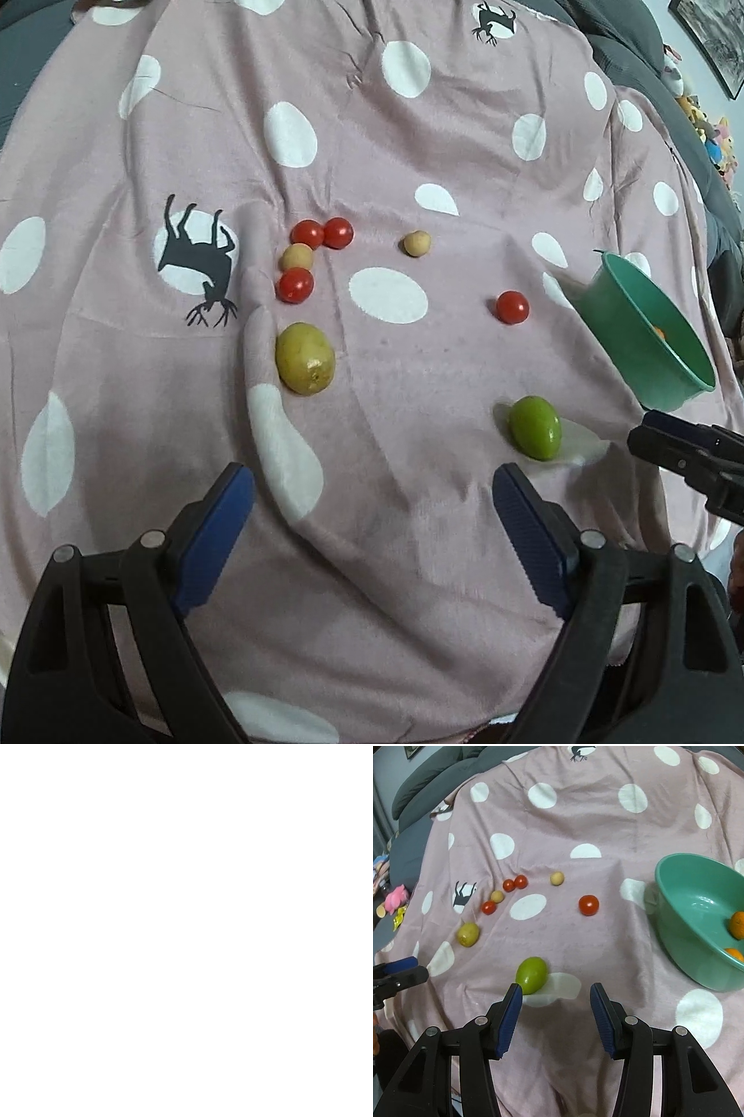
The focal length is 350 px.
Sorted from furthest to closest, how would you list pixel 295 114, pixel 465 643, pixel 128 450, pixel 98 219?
1. pixel 295 114
2. pixel 98 219
3. pixel 128 450
4. pixel 465 643

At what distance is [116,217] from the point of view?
19.3cm

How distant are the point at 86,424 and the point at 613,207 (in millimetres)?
744

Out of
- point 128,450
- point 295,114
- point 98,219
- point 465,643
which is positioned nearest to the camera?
point 465,643

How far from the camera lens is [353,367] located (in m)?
0.228

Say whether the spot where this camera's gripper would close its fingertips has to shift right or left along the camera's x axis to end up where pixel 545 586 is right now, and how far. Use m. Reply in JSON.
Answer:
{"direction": "right", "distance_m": 0.041}

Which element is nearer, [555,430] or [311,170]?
[555,430]

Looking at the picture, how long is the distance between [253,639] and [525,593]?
0.442 feet

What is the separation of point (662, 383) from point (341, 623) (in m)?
0.335

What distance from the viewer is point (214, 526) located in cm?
8.1

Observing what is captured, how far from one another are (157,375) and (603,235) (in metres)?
0.658

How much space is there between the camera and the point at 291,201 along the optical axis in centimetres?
28.5

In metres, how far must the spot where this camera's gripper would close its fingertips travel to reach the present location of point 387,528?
0.033

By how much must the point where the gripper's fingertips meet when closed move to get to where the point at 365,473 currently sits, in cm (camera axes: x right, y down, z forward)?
(-0.5, 1.3, 3.3)

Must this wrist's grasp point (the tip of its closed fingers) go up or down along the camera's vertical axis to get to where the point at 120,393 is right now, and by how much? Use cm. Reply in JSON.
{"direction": "up", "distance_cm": 2.4}

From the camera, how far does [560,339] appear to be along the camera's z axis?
0.292 m

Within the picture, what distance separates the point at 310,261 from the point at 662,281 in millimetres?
613

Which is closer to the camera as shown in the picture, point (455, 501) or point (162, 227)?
point (455, 501)

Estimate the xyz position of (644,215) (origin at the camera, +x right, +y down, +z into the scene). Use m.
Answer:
(0.498, -0.290, 0.452)

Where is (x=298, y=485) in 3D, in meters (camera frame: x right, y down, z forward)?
(-0.032, 0.048, 0.142)

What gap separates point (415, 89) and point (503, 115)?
125 mm

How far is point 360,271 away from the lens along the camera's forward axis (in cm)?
29.8

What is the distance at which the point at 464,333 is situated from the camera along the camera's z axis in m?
0.281

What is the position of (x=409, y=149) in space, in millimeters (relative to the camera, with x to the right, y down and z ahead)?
(43, -258, 346)

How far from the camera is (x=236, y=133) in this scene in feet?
0.782

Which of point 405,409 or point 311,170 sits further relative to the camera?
point 311,170

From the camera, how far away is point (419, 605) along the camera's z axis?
11.5cm
